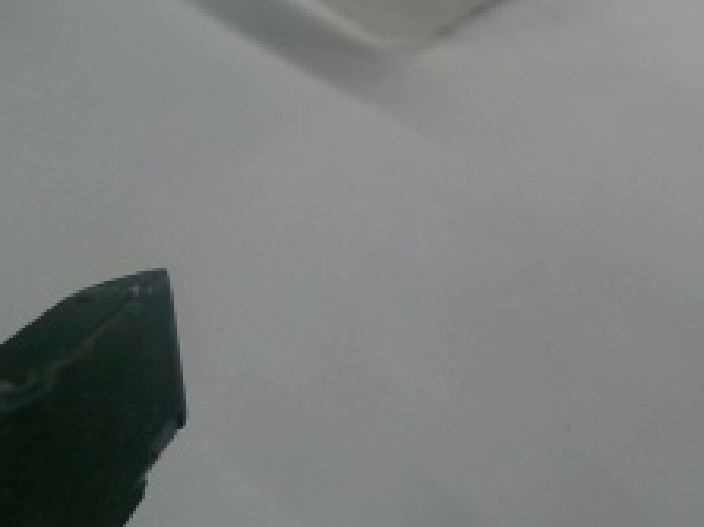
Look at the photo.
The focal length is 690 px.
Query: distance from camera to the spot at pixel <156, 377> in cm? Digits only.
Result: 9
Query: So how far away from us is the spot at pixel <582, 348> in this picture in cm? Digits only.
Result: 19
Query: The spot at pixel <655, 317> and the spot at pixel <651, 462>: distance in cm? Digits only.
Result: 5
